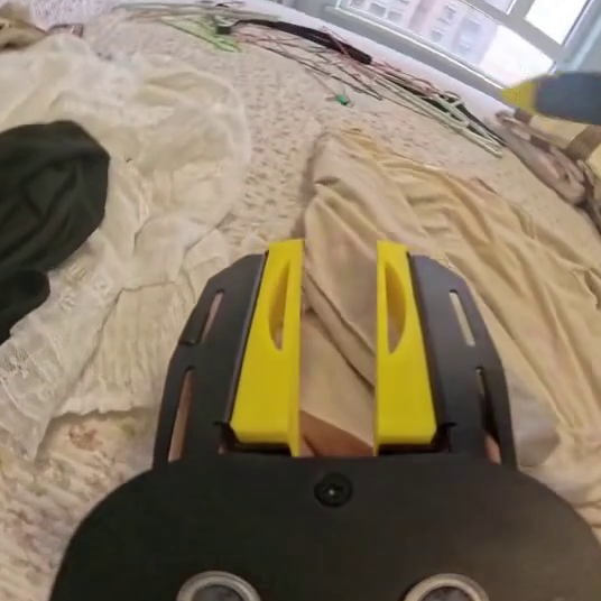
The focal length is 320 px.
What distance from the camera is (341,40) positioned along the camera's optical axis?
2.480ft

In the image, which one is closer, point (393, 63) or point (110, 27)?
point (110, 27)

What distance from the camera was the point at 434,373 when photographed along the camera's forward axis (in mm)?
73

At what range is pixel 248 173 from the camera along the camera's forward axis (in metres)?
0.322

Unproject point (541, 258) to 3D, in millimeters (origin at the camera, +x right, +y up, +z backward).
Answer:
(332, 47, -356)

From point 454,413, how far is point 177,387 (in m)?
0.067

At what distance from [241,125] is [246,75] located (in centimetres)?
24.4

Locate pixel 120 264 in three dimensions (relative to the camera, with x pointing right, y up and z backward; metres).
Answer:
(-0.103, 0.017, -0.167)

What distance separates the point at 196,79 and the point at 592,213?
0.990 m

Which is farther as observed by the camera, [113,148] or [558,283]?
[558,283]

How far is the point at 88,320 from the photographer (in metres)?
0.135

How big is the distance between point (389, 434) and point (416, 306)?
0.131ft

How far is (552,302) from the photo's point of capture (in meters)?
0.317

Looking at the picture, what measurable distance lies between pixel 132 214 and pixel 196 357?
0.488 ft

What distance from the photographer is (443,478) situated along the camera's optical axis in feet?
0.166

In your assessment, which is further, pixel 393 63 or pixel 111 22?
pixel 393 63

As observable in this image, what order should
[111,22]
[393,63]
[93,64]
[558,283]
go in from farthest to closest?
[393,63]
[111,22]
[558,283]
[93,64]

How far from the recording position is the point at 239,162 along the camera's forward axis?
290 mm

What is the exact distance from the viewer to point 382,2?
137.0cm

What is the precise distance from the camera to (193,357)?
8.3 centimetres

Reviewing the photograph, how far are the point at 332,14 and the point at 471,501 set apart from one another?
221.8cm

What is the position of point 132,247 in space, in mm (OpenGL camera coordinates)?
(-104, 29, -182)

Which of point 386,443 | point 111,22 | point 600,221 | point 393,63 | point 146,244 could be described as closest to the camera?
point 386,443
